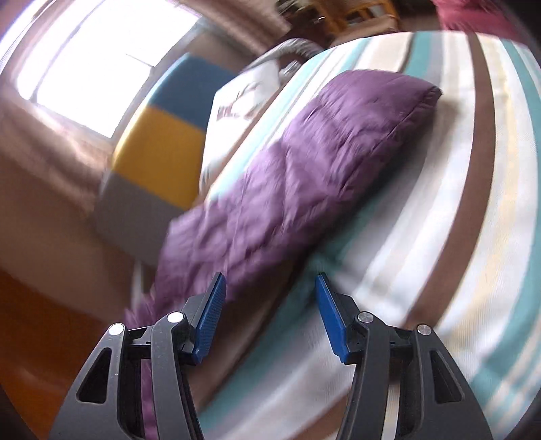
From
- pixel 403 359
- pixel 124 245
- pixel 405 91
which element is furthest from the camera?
pixel 124 245

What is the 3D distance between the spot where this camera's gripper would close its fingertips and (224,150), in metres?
0.456

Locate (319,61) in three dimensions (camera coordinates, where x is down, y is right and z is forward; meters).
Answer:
(-0.285, 0.080, 0.270)

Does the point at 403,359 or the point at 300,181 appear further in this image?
the point at 300,181

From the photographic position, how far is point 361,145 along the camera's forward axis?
9.7 centimetres

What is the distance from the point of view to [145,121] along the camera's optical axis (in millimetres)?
793

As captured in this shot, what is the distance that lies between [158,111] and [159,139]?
0.504ft

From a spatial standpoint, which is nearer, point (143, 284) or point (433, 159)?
point (433, 159)

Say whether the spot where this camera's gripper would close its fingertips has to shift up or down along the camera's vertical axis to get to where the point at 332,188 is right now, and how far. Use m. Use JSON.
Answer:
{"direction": "up", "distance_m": 0.057}

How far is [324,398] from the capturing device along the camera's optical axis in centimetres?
7.6

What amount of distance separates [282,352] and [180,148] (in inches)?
39.36

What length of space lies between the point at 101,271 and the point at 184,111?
129.4 cm

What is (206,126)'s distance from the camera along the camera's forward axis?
0.897m

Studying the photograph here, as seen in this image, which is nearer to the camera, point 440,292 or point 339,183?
point 440,292

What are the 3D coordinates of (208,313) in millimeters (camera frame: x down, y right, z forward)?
(39, -28, 85)

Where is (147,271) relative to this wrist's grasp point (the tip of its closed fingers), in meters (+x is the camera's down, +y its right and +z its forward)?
(0.208, -0.681, 0.846)

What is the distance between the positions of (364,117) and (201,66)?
1.140 metres

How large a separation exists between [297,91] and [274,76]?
0.453 metres

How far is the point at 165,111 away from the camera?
81.2cm

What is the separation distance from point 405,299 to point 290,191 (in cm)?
8.6

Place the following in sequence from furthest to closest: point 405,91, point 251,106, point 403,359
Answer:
point 251,106 > point 405,91 > point 403,359

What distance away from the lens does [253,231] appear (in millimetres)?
128

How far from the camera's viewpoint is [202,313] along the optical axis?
82mm

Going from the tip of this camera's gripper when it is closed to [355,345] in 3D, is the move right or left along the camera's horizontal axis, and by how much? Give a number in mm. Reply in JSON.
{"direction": "right", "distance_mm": 30}

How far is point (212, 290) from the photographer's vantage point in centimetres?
9.9

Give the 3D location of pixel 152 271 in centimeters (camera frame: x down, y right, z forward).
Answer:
(24.1, -65.2, 98.1)

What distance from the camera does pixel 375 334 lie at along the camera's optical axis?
0.203 ft
